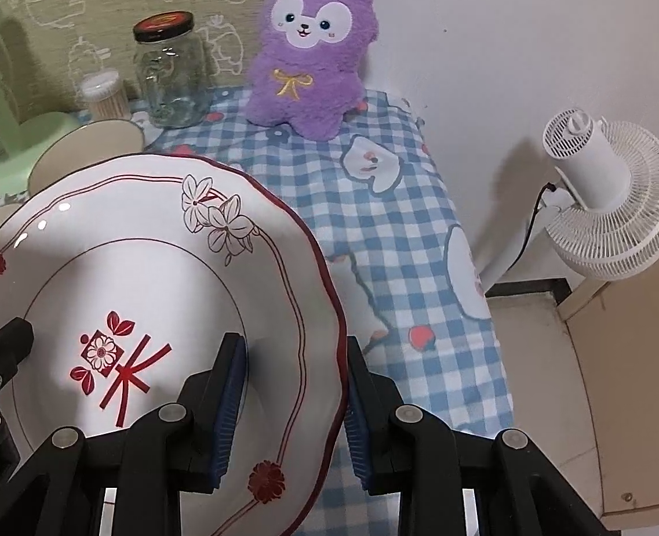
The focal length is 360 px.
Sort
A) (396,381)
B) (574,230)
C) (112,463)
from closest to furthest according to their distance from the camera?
(112,463)
(396,381)
(574,230)

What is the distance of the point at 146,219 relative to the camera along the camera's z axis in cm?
14.0

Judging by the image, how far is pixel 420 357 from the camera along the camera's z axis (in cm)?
26.8

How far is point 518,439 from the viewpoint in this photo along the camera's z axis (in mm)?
72

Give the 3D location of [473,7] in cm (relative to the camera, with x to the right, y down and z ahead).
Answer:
(21.5, -35.5, 37.1)

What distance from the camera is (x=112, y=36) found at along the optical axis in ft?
1.109

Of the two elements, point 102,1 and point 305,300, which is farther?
point 102,1

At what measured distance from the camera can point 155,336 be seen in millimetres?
129

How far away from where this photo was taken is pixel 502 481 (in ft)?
0.204

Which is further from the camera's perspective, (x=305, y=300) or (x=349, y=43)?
(x=349, y=43)

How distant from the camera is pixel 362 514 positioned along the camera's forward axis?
199mm

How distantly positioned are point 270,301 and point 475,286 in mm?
240

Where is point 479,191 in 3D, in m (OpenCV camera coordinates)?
(0.318, -0.157, 0.695)

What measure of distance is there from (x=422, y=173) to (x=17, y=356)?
379 mm

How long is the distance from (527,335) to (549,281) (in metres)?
0.225

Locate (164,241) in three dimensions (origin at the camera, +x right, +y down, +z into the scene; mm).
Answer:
(-70, -11, 141)

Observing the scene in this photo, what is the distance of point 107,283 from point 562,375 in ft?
4.479

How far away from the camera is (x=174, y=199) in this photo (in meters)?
0.137

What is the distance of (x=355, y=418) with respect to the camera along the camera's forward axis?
0.086 m

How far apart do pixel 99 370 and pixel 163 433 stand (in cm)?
7.7

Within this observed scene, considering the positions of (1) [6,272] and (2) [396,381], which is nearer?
(1) [6,272]

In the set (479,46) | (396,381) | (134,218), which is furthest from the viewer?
(479,46)

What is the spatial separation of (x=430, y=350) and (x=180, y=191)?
0.721ft
